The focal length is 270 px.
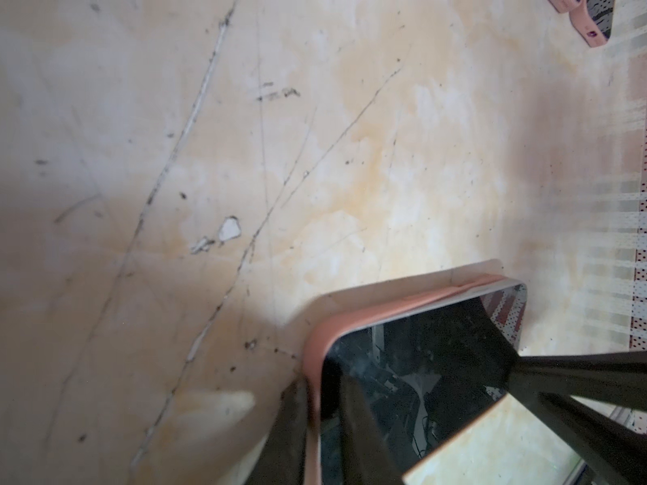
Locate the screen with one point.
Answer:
(425, 357)

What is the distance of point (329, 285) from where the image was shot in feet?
0.344

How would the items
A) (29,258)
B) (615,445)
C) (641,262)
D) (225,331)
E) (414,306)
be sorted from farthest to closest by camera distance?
1. (641,262)
2. (615,445)
3. (414,306)
4. (225,331)
5. (29,258)

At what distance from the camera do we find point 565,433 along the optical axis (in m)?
0.146

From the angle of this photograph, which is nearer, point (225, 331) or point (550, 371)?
point (225, 331)

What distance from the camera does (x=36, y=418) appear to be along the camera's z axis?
0.204 ft

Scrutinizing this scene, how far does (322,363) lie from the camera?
3.62 inches

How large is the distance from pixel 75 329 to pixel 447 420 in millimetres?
151

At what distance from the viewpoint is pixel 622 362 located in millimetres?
138

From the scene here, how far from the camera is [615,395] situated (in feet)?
0.420

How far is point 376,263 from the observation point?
0.388ft

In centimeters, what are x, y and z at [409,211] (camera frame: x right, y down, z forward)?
(4.0, -1.4, 12.7)

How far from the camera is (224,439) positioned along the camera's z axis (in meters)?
0.086

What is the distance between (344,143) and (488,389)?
0.489ft

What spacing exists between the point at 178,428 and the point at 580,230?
352 millimetres

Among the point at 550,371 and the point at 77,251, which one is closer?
the point at 77,251

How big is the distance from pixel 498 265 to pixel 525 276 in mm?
43

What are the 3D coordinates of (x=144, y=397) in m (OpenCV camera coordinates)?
(-0.048, 0.039, 0.074)
